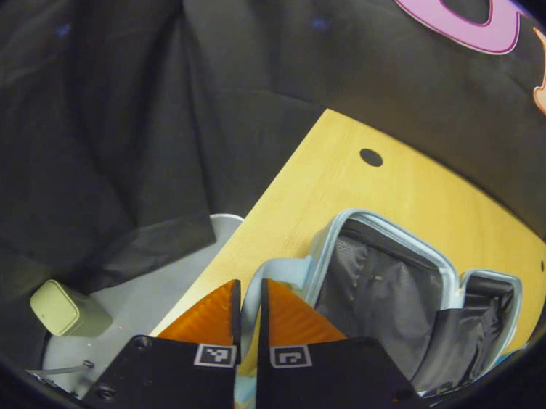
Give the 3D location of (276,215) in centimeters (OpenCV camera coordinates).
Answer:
(0.5, 1.7, 30.7)

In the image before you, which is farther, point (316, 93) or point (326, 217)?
point (316, 93)

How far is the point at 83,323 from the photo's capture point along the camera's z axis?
1.345 feet

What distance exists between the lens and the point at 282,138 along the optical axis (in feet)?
2.003

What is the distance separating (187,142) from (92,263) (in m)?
0.509

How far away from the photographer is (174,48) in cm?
36.3

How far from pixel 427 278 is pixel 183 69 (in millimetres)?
638

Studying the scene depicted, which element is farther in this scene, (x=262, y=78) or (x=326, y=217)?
(x=262, y=78)

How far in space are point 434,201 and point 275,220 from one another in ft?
1.058

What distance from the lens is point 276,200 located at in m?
0.323

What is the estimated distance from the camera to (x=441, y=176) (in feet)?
1.394

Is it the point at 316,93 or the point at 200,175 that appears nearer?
the point at 316,93

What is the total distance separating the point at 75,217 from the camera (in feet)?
1.324

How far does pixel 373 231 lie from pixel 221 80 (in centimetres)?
50.8

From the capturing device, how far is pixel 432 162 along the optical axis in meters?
0.450

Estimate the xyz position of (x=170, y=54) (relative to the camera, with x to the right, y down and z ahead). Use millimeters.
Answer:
(-219, -371, 368)

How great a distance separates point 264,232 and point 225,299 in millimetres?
170

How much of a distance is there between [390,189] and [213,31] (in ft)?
1.712

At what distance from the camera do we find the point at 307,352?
0.233 ft

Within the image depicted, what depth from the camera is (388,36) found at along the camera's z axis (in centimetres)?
28.2

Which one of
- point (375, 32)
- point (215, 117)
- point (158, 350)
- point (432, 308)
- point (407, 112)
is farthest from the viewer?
point (215, 117)

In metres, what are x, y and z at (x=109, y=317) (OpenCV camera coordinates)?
(-0.522, 0.443, 0.536)

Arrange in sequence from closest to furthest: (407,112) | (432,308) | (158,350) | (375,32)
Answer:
1. (158,350)
2. (432,308)
3. (375,32)
4. (407,112)
